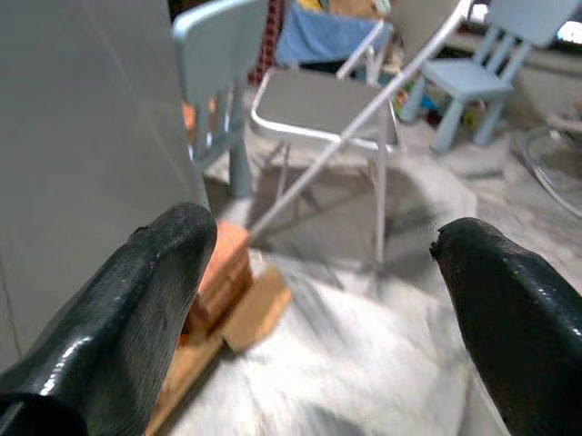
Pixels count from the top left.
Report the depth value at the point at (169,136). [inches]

23.8

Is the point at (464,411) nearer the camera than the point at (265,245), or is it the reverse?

point at (464,411)

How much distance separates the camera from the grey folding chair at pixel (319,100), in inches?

36.5

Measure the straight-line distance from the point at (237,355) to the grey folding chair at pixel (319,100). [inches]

25.3

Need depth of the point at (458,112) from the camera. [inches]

55.5

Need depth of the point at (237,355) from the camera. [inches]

32.5

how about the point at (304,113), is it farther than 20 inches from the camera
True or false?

True

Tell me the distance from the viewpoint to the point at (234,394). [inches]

30.2

